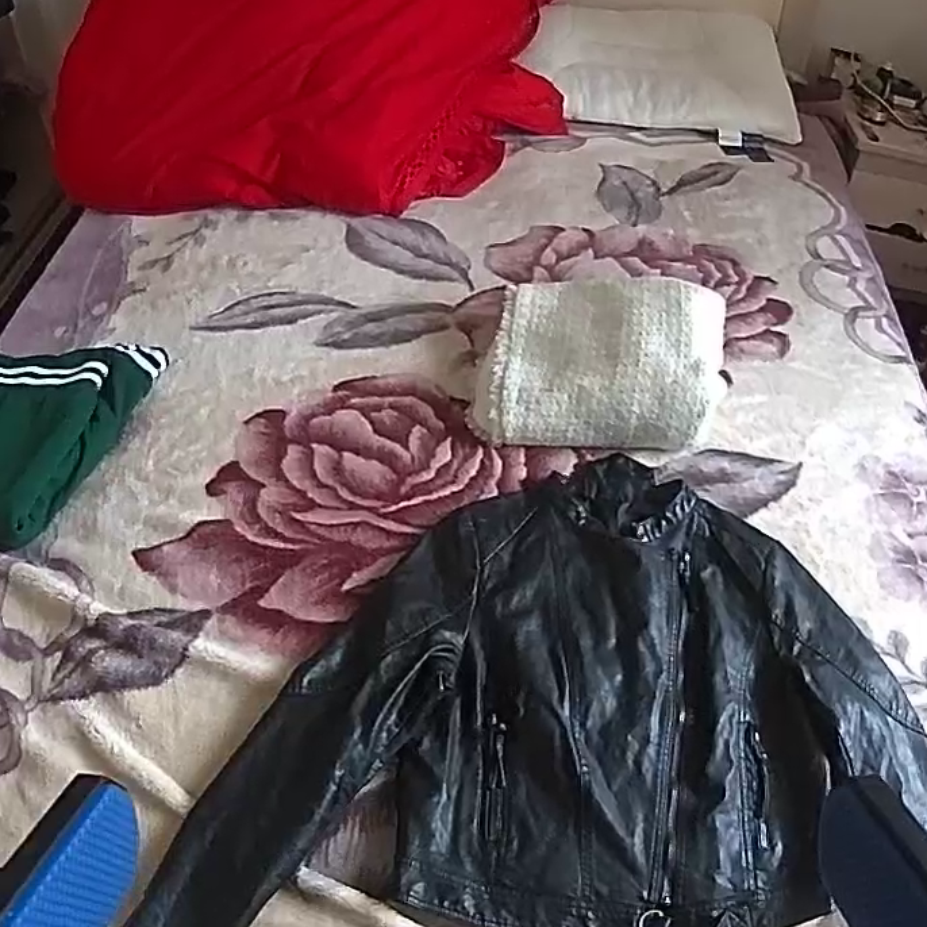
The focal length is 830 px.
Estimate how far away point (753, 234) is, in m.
1.297
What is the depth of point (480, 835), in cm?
73.1
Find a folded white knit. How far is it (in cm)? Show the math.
Pixel: (600, 364)
Endpoints: (482, 353), (721, 367)
Size in pixels = sqrt((721 - 482)**2 + (367 - 353)**2) = 239 px
True size ~ 29.8 cm
Distance = focal length * true size / size in pixels = 830 * 29.8 / 239 = 103.5 cm
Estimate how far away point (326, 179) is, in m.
1.251
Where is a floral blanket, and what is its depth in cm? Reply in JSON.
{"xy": [146, 512], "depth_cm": 94.2}
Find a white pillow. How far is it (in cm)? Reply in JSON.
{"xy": [665, 72], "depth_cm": 148.4}
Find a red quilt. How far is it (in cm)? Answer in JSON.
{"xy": [304, 53], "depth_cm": 123.0}
